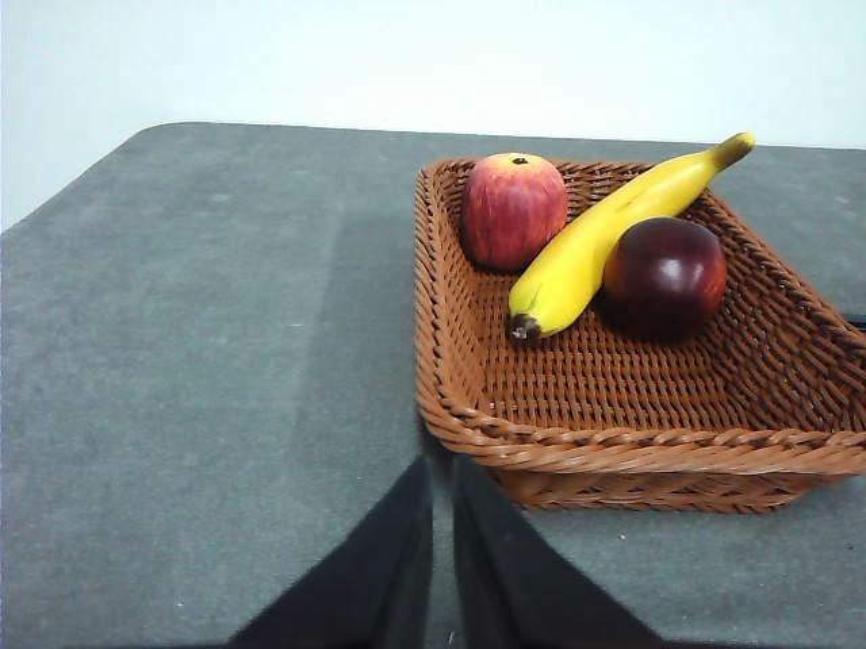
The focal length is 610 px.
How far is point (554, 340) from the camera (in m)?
0.345
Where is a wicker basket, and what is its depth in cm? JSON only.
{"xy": [609, 448], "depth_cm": 20.7}
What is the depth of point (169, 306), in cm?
37.2
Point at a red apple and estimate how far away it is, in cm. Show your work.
Position in the image: (514, 208)
Edge pixels: (514, 153), (514, 271)
Apparent span = 271 - 153 = 118 px
Real span ≈ 7.4 cm
Depth = focal length * real span / apparent span = 610 * 7.4 / 118 = 38.3 cm
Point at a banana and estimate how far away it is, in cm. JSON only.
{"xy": [596, 242], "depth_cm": 35.7}
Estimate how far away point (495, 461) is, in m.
0.206
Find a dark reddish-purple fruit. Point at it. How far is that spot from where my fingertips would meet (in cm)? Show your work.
Where the fingertips would meet: pixel (447, 472), depth ≈ 12.3 cm
Dark reddish-purple fruit: pixel (665, 276), depth ≈ 31.8 cm
Ahead = object depth - fingertip depth = 31.8 - 12.3 = 19.5 cm
Right of the fingertips ≈ 11.4 cm
Down from the fingertips ≈ -5.5 cm
Straight-line distance = sqrt(ahead^2 + right^2 + down^2) = sqrt(19.5^2 + 11.4^2 + (-5.5)^2) = 23.2 cm
